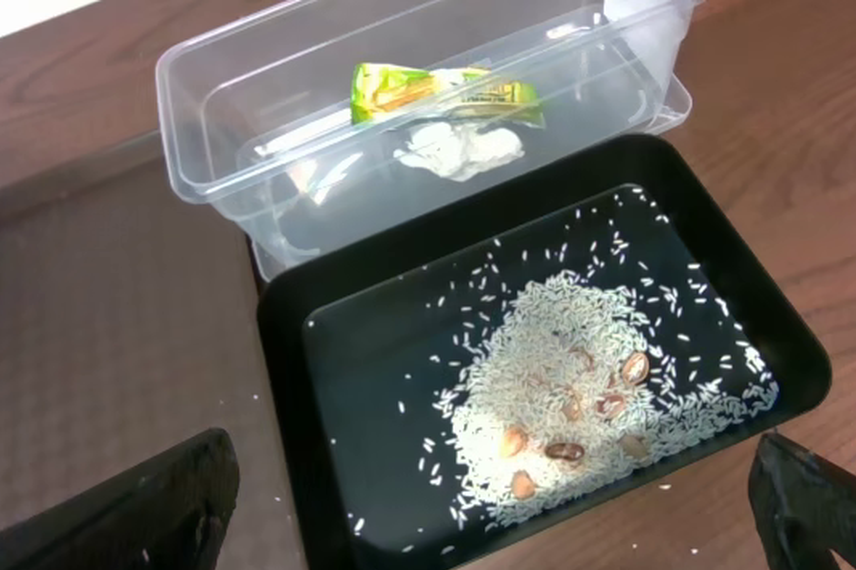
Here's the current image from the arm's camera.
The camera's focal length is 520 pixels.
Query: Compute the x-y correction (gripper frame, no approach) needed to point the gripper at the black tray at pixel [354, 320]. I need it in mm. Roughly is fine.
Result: left by 86; down by 86
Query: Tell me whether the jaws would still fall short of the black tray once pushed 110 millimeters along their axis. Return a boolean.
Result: true
